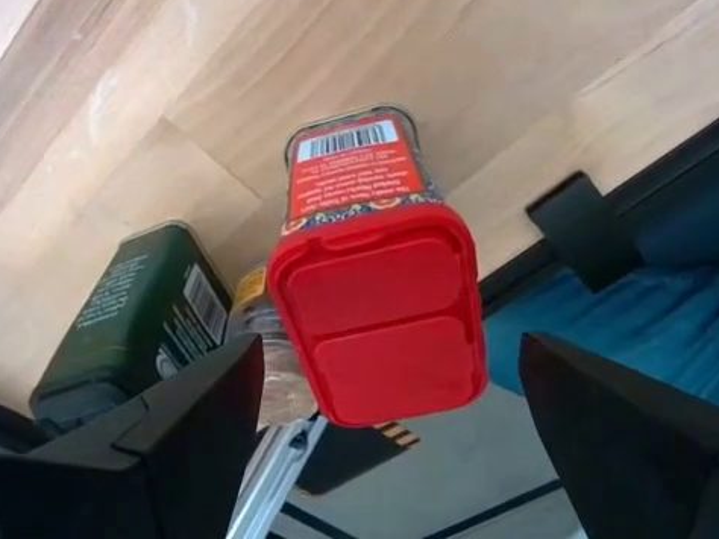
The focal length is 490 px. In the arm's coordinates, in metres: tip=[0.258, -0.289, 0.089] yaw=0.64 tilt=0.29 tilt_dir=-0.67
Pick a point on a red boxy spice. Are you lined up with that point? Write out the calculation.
Red boxy spice: at (375, 319)
Spot straight below the gripper: (377, 322)
Gap right in the image ≈ -0.001 m
Gap up in the image ≈ 0.001 m
Image right, in the arm's axes = (cos(yaw), sin(yaw)) = (cos(0.64), sin(0.64)) = (0.802, 0.597)
Image up, in the arm's axes = (-sin(yaw), cos(yaw)) = (-0.597, 0.802)
Move = gap right × image right + gap up × image up = -0.001 × (0.802, 0.597) + 0.001 × (-0.597, 0.802) = (-0.001, 0.000) m
Target = tip + move = (0.258, -0.289) + (-0.001, 0.000) = (0.257, -0.289) m
Distance to move = √((-0.001)² + 0.000²) = 0.001 m
Lined up (within 0.02 m)? 0.001 < 0.02, so yes
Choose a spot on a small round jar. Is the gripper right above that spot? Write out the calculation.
Small round jar: at (252, 295)
Spot straight below the gripper: (377, 322)
Gap right in the image ≈ -0.038 m
Gap up in the image ≈ -0.035 m, ignoring height (the point only appears above the landing spot because of the viewpoint)
Image right, in the arm's axes = (cos(yaw), sin(yaw)) = (cos(0.64), sin(0.64)) = (0.802, 0.597)
Image up, in the arm's axes = (-sin(yaw), cos(yaw)) = (-0.597, 0.802)
Move = gap right × image right + gap up × image up = -0.038 × (0.802, 0.597) + (-0.035) × (-0.597, 0.802) = (-0.010, -0.051) m
Target = tip + move = (0.258, -0.289) + (-0.010, -0.051) = (0.248, -0.340) m
Distance to move = √((-0.010)² + (-0.051)²) = 0.052 m
Lined up (within 0.02 m)? 0.052 ≥ 0.02, so no
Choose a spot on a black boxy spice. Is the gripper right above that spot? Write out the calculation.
Black boxy spice: at (138, 342)
Spot straight below the gripper: (377, 322)
Gap right in the image ≈ -0.068 m
Gap up in the image ≈ -0.022 m
Image right, in the arm's axes = (cos(yaw), sin(yaw)) = (cos(0.64), sin(0.64)) = (0.802, 0.597)
Image up, in the arm's axes = (-sin(yaw), cos(yaw)) = (-0.597, 0.802)
Move = gap right × image right + gap up × image up = -0.068 × (0.802, 0.597) + (-0.022) × (-0.597, 0.802) = (-0.041, -0.058) m
Target = tip + move = (0.258, -0.289) + (-0.041, -0.058) = (0.217, -0.347) m
Distance to move = √((-0.041)² + (-0.058)²) = 0.071 m
Lined up (within 0.02 m)? 0.071 ≥ 0.02, so no
